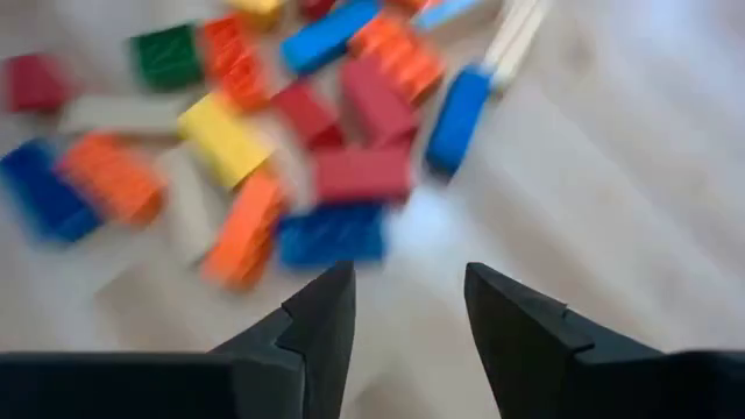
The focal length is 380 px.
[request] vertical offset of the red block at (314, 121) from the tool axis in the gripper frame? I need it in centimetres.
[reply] up: 2.6 centimetres
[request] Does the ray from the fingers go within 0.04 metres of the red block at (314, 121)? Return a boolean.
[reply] false
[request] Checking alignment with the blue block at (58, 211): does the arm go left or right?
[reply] left
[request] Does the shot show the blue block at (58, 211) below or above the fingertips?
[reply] above
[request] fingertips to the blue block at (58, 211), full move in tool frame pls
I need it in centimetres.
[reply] left: 20.6 centimetres, down: 2.3 centimetres, forward: 11.7 centimetres
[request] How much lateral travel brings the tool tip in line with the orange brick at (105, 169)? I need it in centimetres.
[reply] left: 18.3 centimetres
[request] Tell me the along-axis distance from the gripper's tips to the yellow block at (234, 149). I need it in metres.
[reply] 0.130 metres
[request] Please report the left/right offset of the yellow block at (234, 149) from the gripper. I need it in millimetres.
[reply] left: 98 millimetres
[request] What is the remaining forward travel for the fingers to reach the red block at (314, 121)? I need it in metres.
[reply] 0.150 metres
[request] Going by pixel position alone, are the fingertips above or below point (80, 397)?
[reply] above
